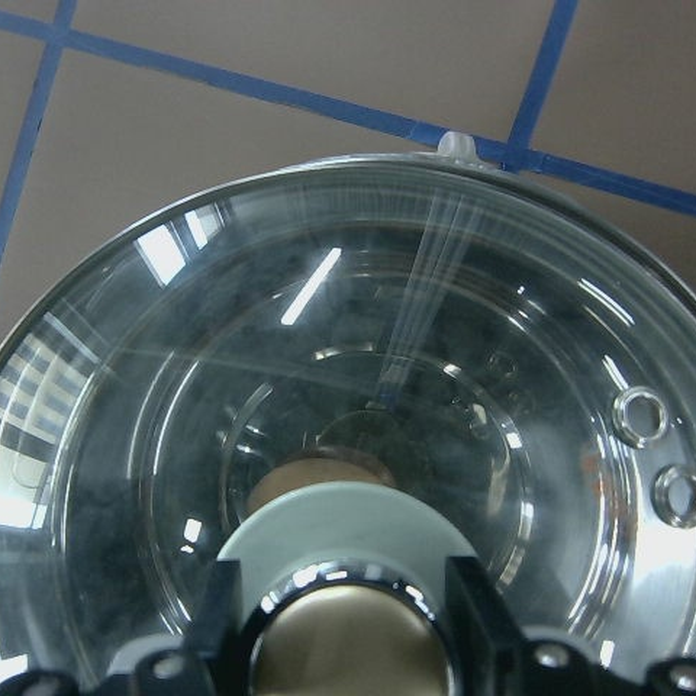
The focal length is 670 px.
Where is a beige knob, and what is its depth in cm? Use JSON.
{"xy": [345, 638], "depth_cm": 13.0}
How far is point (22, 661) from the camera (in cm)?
20.8
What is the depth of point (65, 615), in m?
0.22
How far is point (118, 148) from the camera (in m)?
0.34
